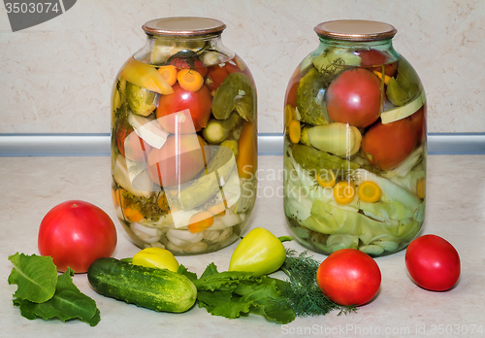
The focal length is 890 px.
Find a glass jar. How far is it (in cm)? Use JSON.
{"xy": [354, 143], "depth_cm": 91.7}
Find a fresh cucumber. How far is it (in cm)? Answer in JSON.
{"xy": [142, 286], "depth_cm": 87.5}
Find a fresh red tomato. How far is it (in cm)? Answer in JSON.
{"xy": [77, 235], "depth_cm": 92.6}
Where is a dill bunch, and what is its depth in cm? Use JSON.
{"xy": [307, 287], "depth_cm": 88.9}
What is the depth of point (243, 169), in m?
0.975
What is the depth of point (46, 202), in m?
1.136
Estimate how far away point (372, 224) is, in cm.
94.2
